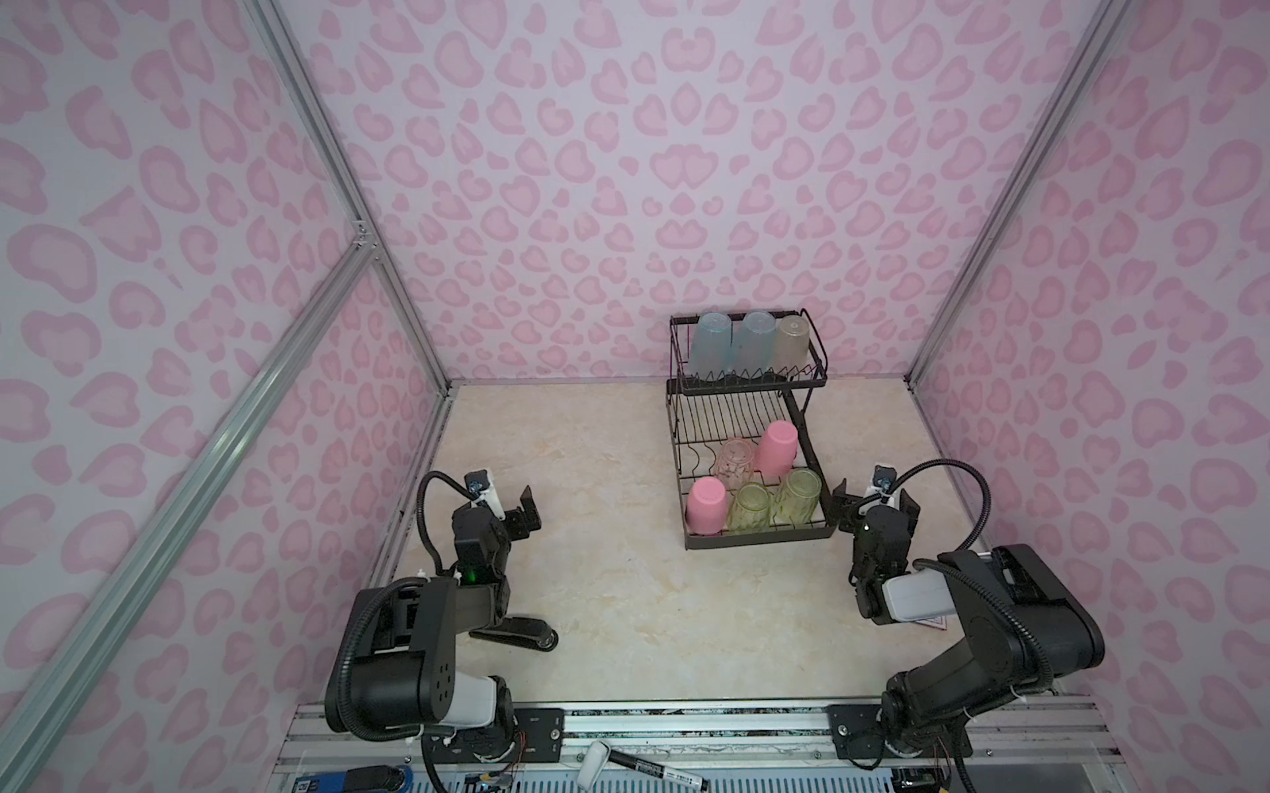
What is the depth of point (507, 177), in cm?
89.2
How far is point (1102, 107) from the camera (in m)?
0.748
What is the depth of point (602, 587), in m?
0.907
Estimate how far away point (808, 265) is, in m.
1.032
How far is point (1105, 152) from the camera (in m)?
0.741
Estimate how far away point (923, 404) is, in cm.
124.0
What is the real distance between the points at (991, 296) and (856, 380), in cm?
33.1
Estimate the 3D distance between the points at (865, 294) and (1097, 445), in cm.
50.2
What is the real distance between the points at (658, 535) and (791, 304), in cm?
58.3
